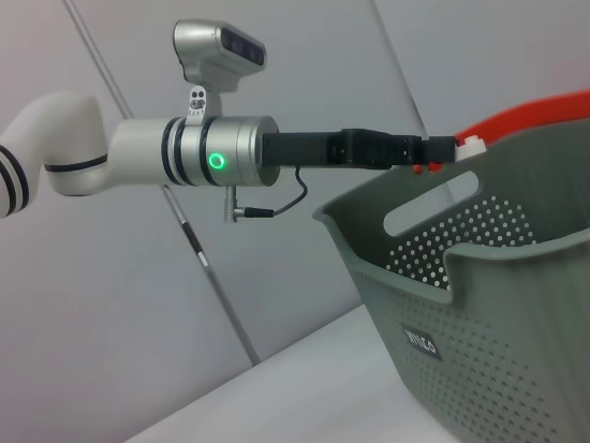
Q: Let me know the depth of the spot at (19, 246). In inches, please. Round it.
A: 32in
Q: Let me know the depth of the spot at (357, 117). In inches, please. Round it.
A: 35in
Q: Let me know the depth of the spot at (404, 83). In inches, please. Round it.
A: 36in
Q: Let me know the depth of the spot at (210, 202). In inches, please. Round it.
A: 34in
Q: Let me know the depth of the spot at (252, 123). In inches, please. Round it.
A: 20in
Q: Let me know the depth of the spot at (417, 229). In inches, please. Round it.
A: 26in
